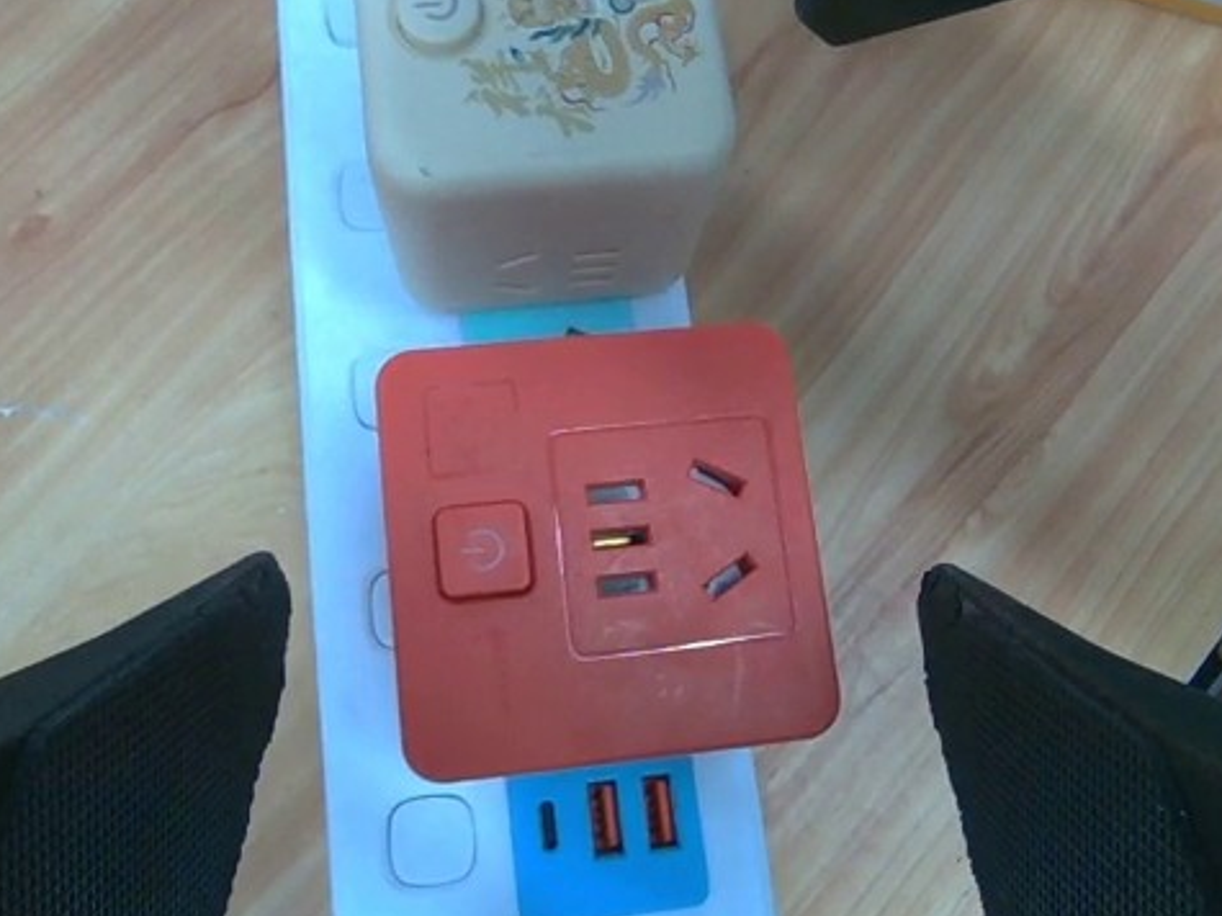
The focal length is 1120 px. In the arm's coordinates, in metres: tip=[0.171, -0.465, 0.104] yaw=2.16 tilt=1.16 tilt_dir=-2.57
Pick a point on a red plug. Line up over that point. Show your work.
Red plug: at (603, 539)
Spot straight below the gripper: (598, 586)
Gap right in the image ≈ 0.001 m
Gap up in the image ≈ 0.007 m
Image right, in the arm's axes = (cos(yaw), sin(yaw)) = (cos(2.16), sin(2.16)) = (-0.556, 0.831)
Image up, in the arm's axes = (-sin(yaw), cos(yaw)) = (-0.831, -0.556)
Move = gap right × image right + gap up × image up = 0.001 × (-0.556, 0.831) + 0.007 × (-0.831, -0.556) = (-0.006, -0.003) m
Goal = tip + move = (0.171, -0.465) + (-0.006, -0.003) = (0.165, -0.468) m
Distance to move = √((-0.006)² + (-0.003)²) = 0.007 m
Already lined up (within 0.02 m)? 0.007 < 0.02, so yes
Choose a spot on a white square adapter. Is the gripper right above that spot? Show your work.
White square adapter: at (549, 101)
Spot straight below the gripper: (598, 586)
Gap right in the image ≈ -0.009 m
Gap up in the image ≈ 0.072 m
Image right, in the arm's axes = (cos(yaw), sin(yaw)) = (cos(2.16), sin(2.16)) = (-0.556, 0.831)
Image up, in the arm's axes = (-sin(yaw), cos(yaw)) = (-0.831, -0.556)
Move = gap right × image right + gap up × image up = -0.009 × (-0.556, 0.831) + 0.072 × (-0.831, -0.556) = (-0.055, -0.048) m
Goal = tip + move = (0.171, -0.465) + (-0.055, -0.048) = (0.116, -0.513) m
Distance to move = √((-0.055)² + (-0.048)²) = 0.073 m
Lined up (within 0.02 m)? 0.073 ≥ 0.02, so no
